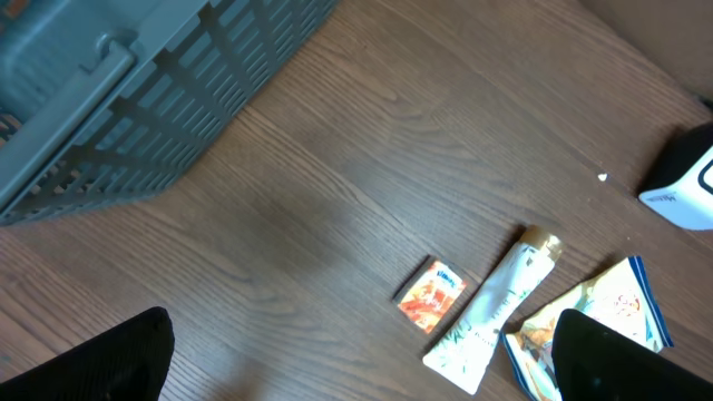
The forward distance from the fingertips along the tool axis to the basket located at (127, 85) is 13.0 centimetres.
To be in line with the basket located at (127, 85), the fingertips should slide 12.4 centimetres left.
